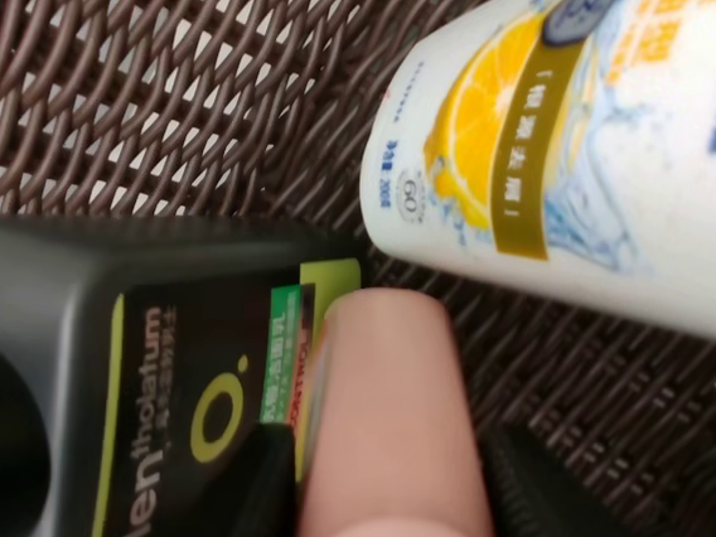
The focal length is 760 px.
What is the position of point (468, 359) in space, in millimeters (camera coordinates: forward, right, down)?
(217, 31, 26)

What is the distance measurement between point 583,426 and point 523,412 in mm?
16

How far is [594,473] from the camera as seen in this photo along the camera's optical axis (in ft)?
0.669

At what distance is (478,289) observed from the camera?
215 mm

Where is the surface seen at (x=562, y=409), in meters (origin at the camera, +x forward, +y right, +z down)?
(0.207, 0.055, 0.038)

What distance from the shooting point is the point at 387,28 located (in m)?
0.217

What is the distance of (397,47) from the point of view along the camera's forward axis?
21.7 cm

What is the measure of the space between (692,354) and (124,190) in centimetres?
16.0

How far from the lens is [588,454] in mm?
205

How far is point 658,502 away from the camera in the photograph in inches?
7.84

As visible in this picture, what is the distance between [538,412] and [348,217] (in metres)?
0.076

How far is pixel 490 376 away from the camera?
0.214 m

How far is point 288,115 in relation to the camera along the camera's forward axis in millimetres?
224

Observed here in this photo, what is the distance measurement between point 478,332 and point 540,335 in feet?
0.055
